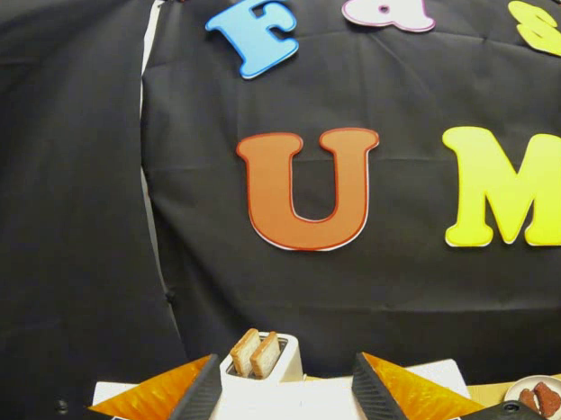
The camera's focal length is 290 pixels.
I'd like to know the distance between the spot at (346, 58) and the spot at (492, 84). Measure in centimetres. 33.4 centimetres
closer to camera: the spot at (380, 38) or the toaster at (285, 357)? The toaster at (285, 357)
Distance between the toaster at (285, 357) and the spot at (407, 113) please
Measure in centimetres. 57.9 centimetres
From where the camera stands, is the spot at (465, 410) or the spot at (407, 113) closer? The spot at (465, 410)
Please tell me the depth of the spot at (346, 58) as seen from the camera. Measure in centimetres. 54.7 centimetres
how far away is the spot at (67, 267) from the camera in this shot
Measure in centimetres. 47.4 centimetres
